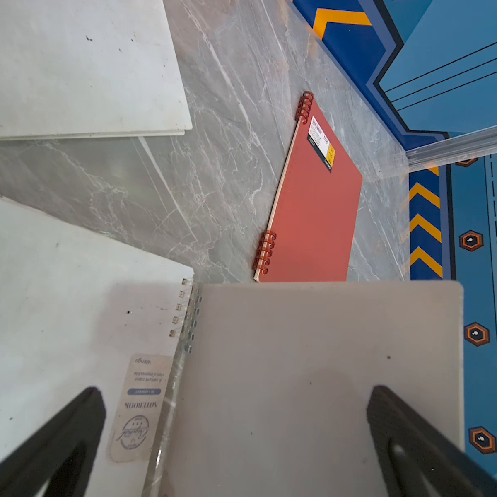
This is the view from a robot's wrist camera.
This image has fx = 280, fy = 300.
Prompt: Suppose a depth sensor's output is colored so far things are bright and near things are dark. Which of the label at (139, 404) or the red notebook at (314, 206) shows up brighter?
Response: The red notebook

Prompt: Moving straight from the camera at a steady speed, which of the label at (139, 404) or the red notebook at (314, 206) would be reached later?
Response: The red notebook

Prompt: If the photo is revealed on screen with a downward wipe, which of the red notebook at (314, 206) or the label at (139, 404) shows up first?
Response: The red notebook

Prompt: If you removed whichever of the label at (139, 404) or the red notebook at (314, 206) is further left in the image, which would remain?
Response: The red notebook

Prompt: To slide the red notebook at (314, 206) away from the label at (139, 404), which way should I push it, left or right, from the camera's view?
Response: Right

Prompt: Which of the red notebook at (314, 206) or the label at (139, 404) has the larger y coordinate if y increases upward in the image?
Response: The red notebook

